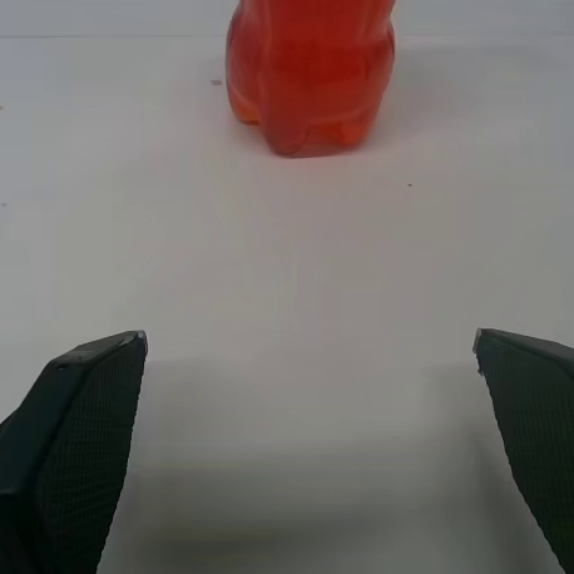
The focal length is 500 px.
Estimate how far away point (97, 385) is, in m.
0.076
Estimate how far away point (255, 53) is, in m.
0.164
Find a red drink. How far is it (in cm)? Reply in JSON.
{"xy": [311, 69], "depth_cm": 16.2}
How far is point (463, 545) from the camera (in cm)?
9.9
